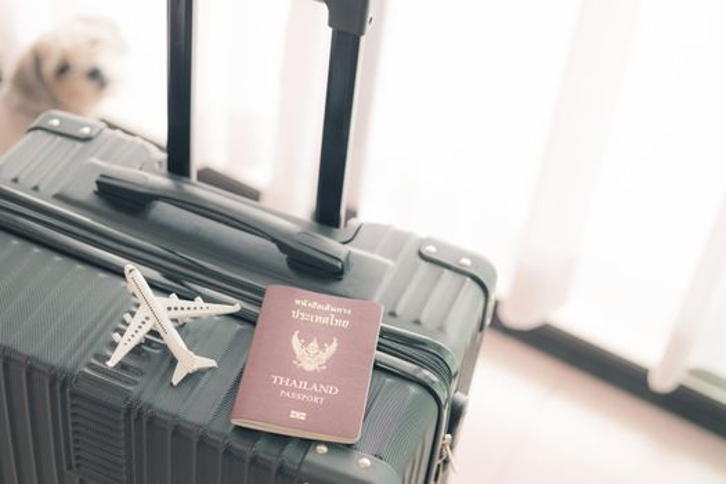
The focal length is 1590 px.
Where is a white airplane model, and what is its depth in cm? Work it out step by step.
Location: (163, 324)
Edge pixels: (127, 286), (216, 363)
Span in pixels = sqrt((216 - 127)^2 + (363 - 286)^2) = 118 px
Actual span: about 8.6 cm
Distance = focal length * actual span / span in pixels = 1590 * 8.6 / 118 = 115.9 cm
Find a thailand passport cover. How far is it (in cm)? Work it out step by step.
Location: (309, 365)
Edge pixels: (281, 433), (336, 298)
Span in pixels = sqrt((336 - 281)^2 + (433 - 298)^2) = 146 px
Actual span: about 10.8 cm
Distance = focal length * actual span / span in pixels = 1590 * 10.8 / 146 = 117.6 cm
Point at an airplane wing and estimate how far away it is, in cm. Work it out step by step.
Location: (192, 307)
Edge pixels: (159, 304), (238, 310)
Span in pixels = sqrt((238 - 159)^2 + (310 - 304)^2) = 79 px
Actual span: about 5.9 cm
Distance = focal length * actual span / span in pixels = 1590 * 5.9 / 79 = 118.7 cm
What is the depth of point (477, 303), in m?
1.275
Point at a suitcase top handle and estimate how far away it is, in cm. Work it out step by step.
Location: (228, 216)
Edge pixels: (101, 174), (347, 260)
Span in pixels = sqrt((347 - 101)^2 + (260 - 174)^2) = 261 px
Actual span: about 20.6 cm
Distance = focal length * actual span / span in pixels = 1590 * 20.6 / 261 = 125.5 cm
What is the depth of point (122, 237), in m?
1.253
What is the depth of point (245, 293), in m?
1.225
